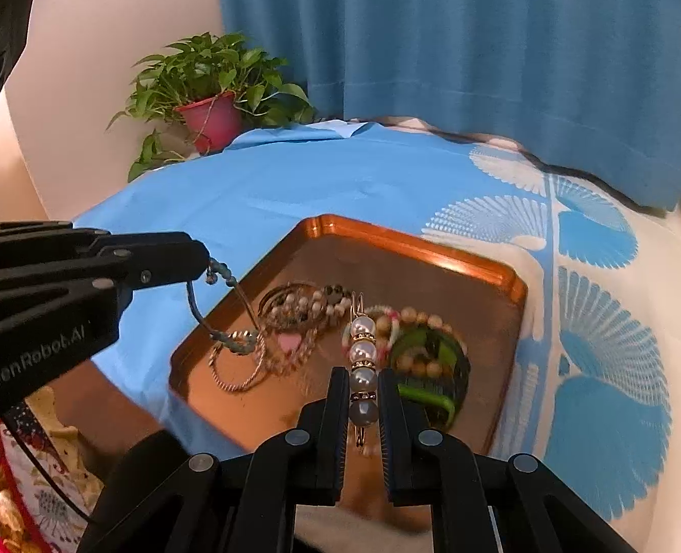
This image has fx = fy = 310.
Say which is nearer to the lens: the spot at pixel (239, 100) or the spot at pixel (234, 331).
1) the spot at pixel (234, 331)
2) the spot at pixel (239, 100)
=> 1)
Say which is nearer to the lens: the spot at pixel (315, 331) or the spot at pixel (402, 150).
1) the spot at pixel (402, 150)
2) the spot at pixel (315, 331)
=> 2)
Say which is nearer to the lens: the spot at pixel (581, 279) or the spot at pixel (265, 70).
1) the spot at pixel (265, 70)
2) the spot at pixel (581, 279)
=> 2)
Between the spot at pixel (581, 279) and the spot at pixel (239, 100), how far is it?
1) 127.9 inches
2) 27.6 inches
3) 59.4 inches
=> 2)
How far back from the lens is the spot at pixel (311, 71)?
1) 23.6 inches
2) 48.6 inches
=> 1)
